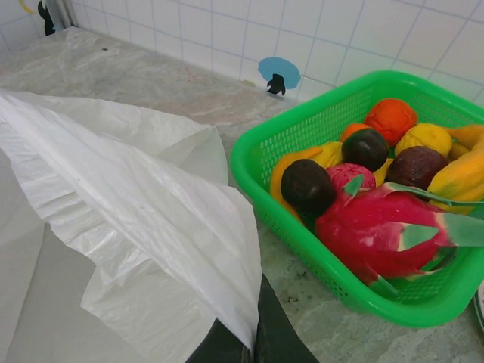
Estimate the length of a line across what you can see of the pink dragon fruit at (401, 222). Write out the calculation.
Physical size ≈ 8.6 cm
Edge pixels: (389, 278), (410, 188)
Apparent size = √((410 - 389)² + (278 - 188)²) = 92 px
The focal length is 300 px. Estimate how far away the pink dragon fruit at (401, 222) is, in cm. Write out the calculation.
Distance from the camera = focal length · physical size / apparent size = 300 · 8.6 / 92 = 28.0 cm
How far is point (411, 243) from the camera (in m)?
0.251
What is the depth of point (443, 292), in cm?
24.7
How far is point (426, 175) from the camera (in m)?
0.362
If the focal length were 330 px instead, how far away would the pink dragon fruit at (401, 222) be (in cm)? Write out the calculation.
Distance from the camera = focal length · physical size / apparent size = 330 · 8.6 / 92 = 30.8 cm
